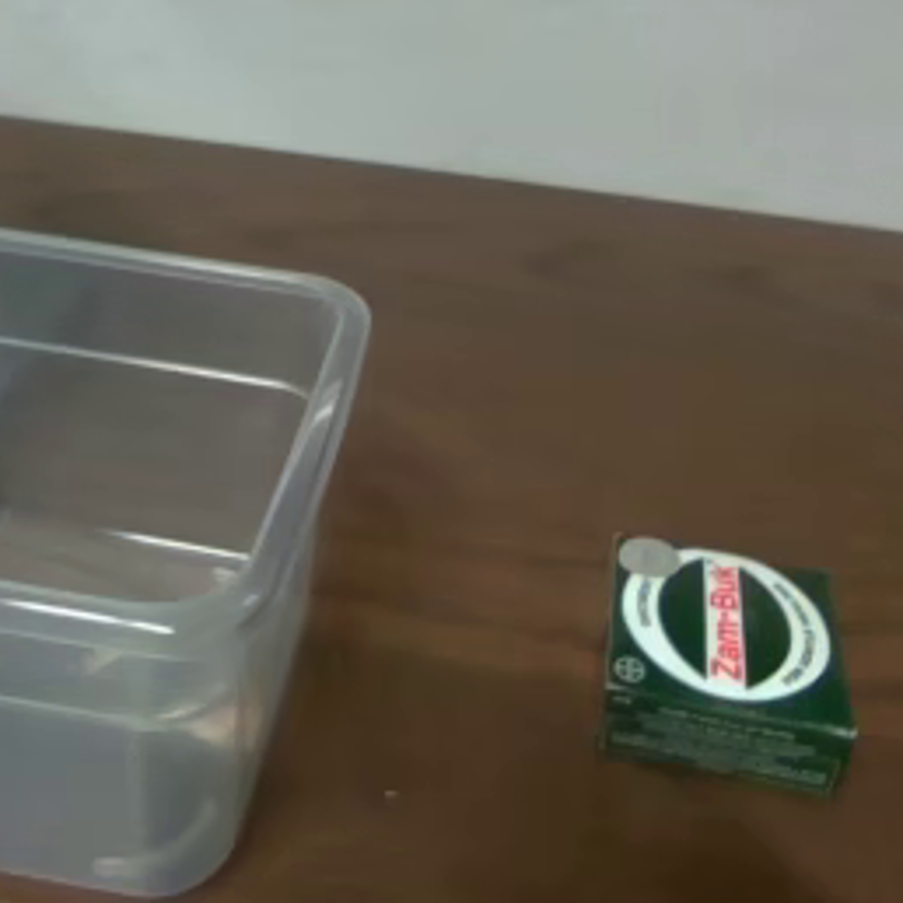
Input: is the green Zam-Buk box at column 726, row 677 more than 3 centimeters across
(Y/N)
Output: Y
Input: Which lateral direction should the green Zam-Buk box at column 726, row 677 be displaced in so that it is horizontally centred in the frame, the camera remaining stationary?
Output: left
